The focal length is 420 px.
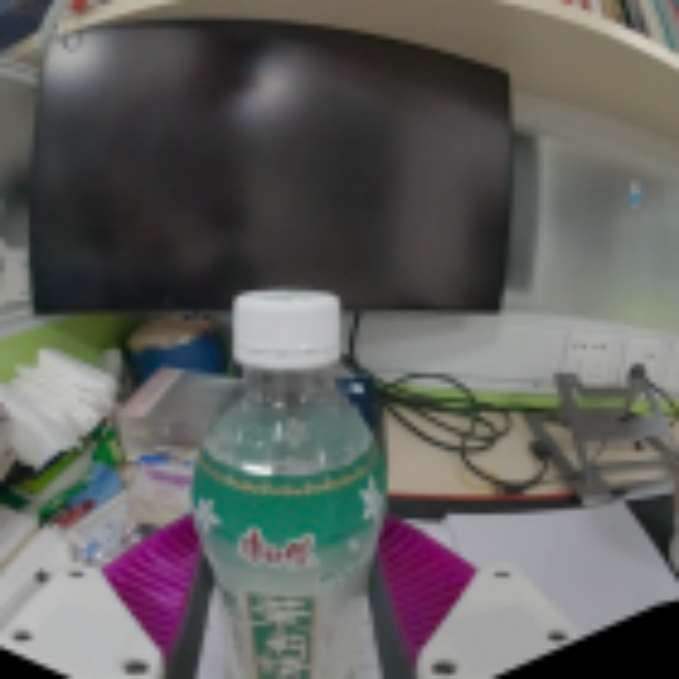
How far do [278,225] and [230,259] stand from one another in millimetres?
61

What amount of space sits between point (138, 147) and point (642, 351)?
29.16 inches

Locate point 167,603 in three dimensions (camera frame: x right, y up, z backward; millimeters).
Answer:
(-41, -68, -86)

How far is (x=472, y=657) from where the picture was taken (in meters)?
0.066

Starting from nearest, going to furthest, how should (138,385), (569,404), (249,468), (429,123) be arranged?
(249,468) < (429,123) < (569,404) < (138,385)

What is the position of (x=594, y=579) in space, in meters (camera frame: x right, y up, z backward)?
(0.210, -0.185, -0.245)

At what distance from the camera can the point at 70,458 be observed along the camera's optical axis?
333mm

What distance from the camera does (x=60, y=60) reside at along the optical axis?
0.979ft

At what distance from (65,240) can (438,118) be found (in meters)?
0.428

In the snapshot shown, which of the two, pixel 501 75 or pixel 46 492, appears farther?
pixel 501 75

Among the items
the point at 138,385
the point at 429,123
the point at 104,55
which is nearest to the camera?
the point at 104,55

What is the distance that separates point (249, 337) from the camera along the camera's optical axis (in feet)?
0.347

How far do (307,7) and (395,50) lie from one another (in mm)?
115

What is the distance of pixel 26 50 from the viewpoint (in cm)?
30.4

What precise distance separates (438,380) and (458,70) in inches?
16.34

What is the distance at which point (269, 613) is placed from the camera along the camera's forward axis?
110 millimetres

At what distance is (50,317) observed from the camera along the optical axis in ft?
1.312

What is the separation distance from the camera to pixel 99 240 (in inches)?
14.67

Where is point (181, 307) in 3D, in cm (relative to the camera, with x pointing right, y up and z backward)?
(-16.2, 3.3, -41.9)

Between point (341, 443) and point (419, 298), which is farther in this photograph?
point (419, 298)

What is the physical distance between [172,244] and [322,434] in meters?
0.352

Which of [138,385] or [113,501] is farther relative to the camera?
[138,385]

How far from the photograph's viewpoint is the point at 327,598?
0.112 m
